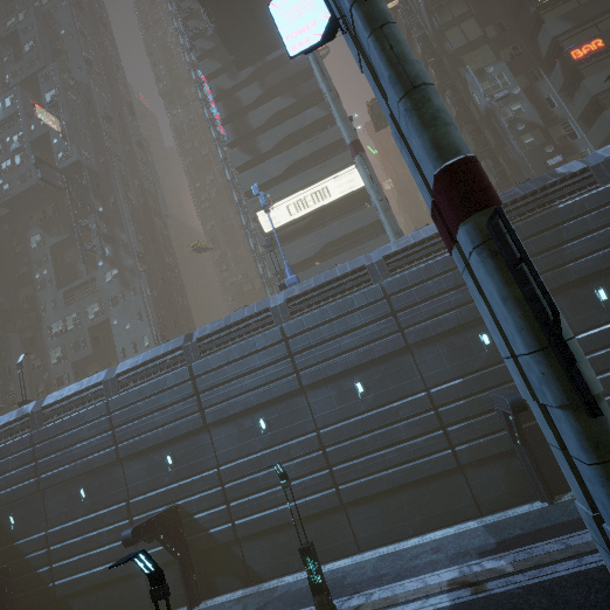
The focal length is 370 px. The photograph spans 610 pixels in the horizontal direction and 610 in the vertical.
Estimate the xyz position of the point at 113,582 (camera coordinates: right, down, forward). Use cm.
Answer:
(-1065, 1555, 2136)

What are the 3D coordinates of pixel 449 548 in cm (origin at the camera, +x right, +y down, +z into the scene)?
(592, 994, 1504)

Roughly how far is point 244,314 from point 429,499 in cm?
1368

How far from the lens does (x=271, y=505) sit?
19355 millimetres

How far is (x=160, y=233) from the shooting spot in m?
51.1

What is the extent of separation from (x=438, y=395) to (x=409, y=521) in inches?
240

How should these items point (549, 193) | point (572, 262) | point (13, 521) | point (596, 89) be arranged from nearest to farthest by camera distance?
point (572, 262) → point (549, 193) → point (13, 521) → point (596, 89)

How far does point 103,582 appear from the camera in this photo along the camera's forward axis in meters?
21.3

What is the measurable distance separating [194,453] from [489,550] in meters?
15.1

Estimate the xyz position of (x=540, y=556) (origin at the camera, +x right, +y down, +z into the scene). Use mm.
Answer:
(7832, 8351, 12118)

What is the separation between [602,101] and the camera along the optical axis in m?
27.3

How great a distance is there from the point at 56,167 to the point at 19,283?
48.9 ft

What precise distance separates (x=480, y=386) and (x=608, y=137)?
2448 cm

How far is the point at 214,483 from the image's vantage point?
67.1 feet

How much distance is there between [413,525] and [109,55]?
72423 mm

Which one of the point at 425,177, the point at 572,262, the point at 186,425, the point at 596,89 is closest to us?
the point at 425,177

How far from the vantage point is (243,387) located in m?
20.9

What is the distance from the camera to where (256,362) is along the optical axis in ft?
68.7

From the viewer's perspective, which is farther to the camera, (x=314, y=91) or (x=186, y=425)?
(x=314, y=91)

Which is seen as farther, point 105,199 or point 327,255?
point 105,199

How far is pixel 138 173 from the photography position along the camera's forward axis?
172 feet

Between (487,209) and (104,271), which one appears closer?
(487,209)

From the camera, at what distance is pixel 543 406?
22.5 ft
